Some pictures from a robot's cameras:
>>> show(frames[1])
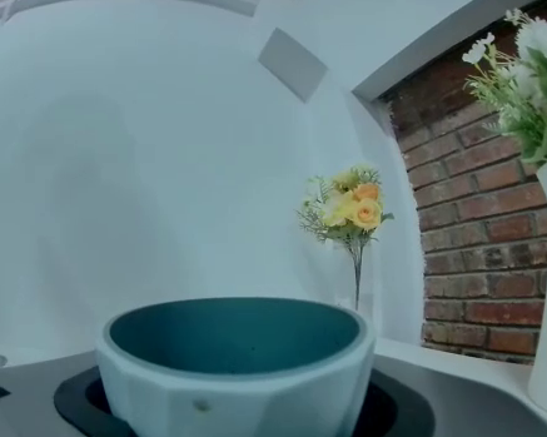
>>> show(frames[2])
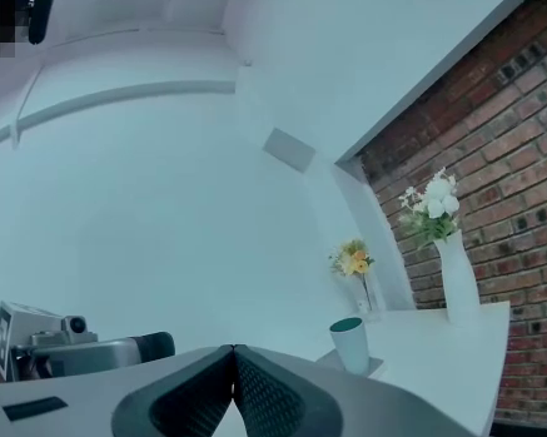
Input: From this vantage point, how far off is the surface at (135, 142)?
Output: 67.3cm
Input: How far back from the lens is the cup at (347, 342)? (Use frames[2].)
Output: 35.4cm
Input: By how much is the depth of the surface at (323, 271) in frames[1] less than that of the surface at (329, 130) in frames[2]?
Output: 34.7cm
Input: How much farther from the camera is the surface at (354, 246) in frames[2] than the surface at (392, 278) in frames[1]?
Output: 24.8cm
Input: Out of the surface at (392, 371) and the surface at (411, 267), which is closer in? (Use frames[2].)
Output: the surface at (392, 371)
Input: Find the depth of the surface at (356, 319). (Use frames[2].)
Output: 39.7cm
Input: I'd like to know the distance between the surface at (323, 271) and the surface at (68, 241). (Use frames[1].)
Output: 58.0cm
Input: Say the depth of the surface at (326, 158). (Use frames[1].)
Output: 53.1cm
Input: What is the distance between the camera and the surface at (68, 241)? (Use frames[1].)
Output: 21.8cm
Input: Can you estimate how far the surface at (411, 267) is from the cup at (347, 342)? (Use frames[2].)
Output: 60.6cm
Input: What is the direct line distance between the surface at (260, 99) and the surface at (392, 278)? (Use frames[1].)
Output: 59.3cm
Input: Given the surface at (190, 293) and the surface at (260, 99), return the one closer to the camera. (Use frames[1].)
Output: the surface at (190, 293)
